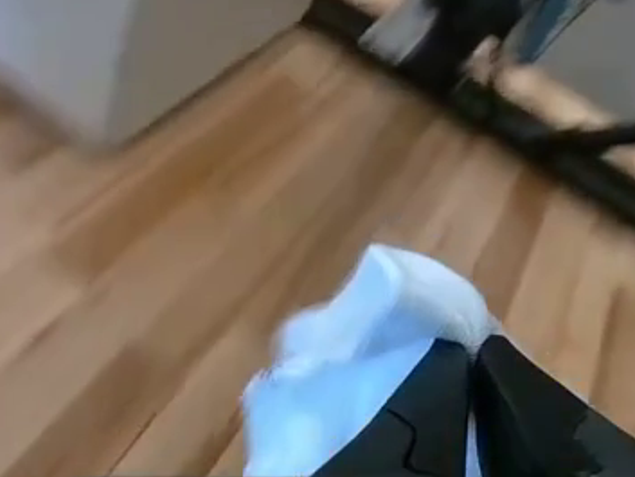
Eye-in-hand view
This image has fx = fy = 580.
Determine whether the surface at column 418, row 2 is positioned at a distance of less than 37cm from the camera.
Nope
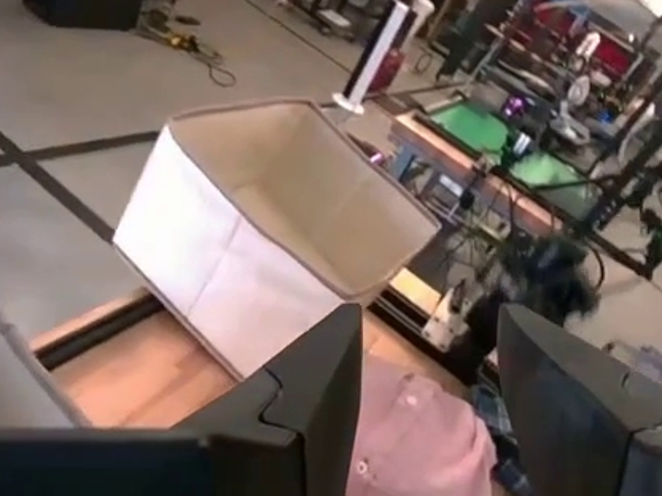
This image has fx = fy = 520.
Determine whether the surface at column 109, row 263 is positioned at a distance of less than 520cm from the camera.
Yep
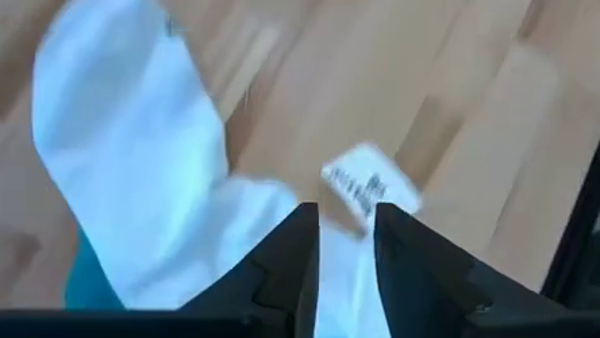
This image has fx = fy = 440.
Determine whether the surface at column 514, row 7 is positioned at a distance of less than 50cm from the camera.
Yep
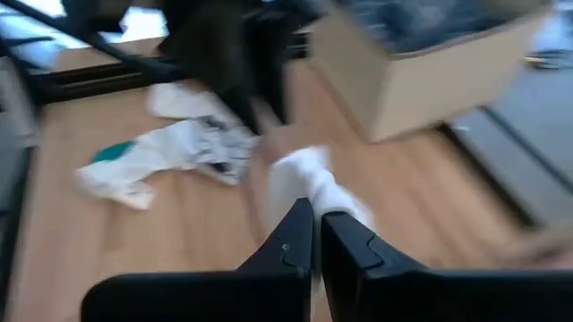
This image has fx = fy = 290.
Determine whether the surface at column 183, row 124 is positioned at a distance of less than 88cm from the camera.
Yep
